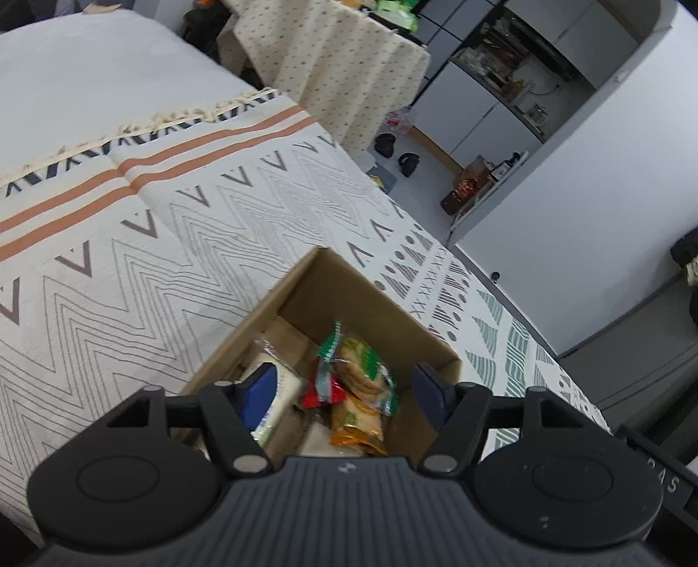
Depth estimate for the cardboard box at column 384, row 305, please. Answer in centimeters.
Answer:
26.0cm
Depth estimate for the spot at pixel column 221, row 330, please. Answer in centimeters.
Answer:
26.7cm
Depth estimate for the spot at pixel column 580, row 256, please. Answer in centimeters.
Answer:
124.5cm
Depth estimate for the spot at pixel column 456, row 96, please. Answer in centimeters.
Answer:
209.0cm
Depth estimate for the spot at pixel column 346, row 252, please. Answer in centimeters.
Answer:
43.7cm
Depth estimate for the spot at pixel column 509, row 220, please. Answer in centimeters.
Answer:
134.1cm
